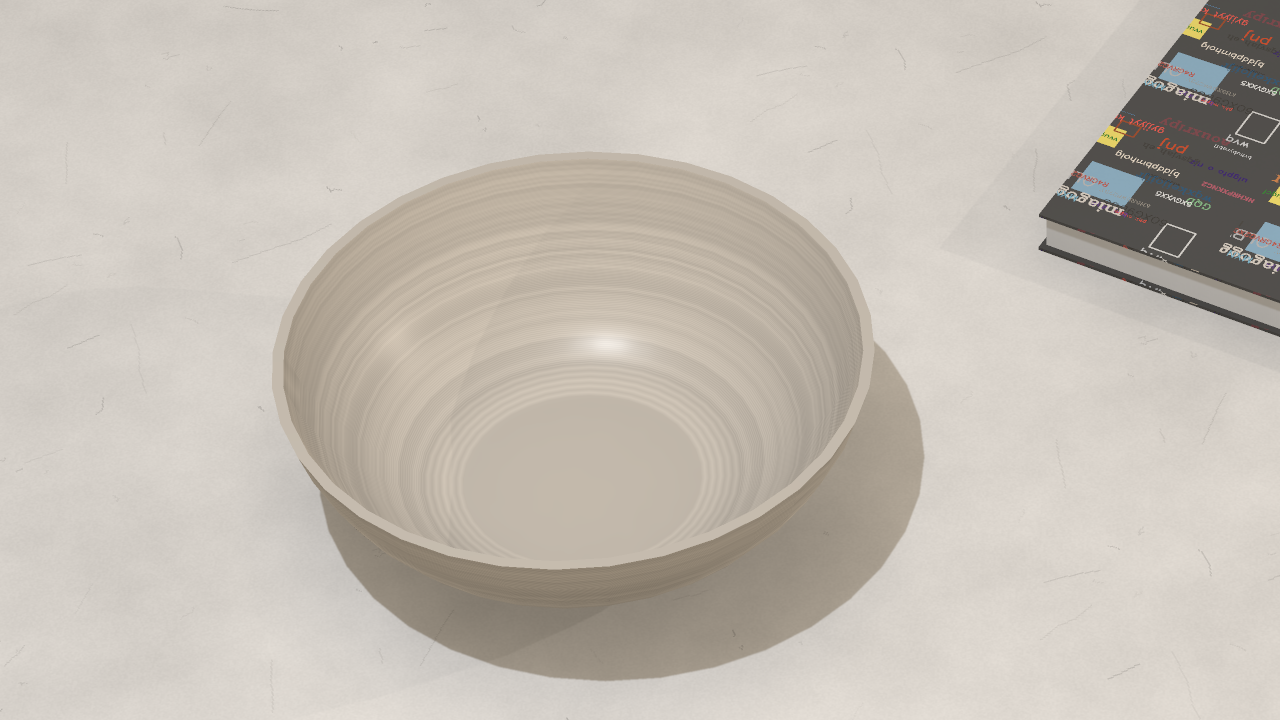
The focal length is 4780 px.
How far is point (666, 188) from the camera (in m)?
1.323
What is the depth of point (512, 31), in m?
1.446
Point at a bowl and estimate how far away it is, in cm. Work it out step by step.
Location: (574, 375)
Endpoints: (274, 398), (872, 362)
Span in the image = sqrt((872 - 274)^2 + (398 - 362)^2) = 599 px
Actual span ≈ 15.8 cm
Distance from the camera = focal length * actual span / span in the image = 4780 * 15.8 / 599 = 126.1 cm
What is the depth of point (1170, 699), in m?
1.238
